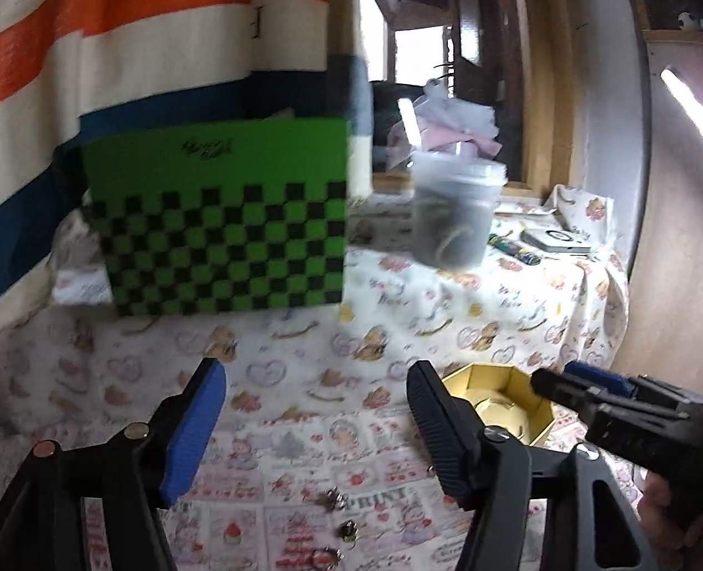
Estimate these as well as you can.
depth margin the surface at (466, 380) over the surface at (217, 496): 13 centimetres
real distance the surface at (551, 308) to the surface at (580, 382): 20 centimetres
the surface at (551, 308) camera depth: 34 centimetres
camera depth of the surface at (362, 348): 30 centimetres
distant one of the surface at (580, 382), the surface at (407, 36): the surface at (407, 36)
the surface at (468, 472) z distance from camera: 7 centimetres
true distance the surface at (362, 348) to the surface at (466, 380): 14 centimetres
